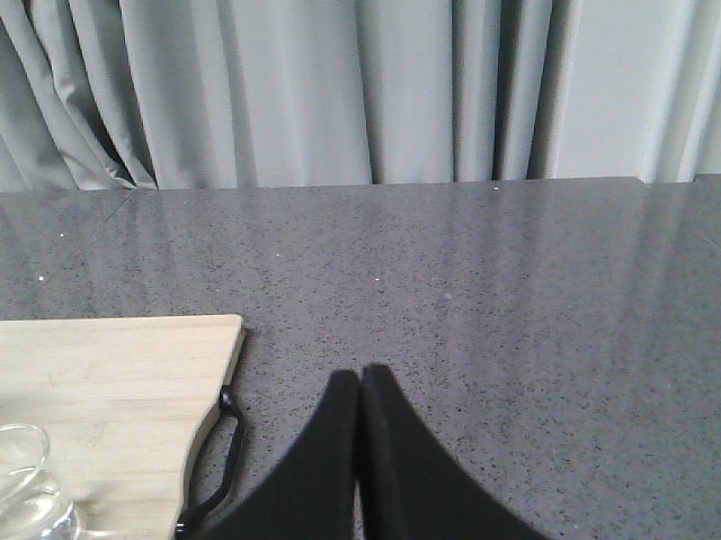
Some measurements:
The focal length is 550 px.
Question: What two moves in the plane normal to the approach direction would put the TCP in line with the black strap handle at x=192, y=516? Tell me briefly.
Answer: 93 mm to the left and 168 mm down.

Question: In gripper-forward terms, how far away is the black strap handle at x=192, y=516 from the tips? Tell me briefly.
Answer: Looks like 138 mm.

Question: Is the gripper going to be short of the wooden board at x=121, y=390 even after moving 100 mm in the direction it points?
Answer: Yep

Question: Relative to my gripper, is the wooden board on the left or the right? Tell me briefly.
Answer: Looks like left.

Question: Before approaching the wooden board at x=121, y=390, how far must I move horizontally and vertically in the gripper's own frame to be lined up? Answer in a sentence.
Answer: The gripper should go 167 mm to the left and 151 mm down.

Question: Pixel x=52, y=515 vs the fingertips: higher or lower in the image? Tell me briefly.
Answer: Pixel x=52, y=515 is lower in the image.

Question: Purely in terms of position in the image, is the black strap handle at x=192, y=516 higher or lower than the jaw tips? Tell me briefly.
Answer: In the image, the black strap handle at x=192, y=516 appears lower than the jaw tips.

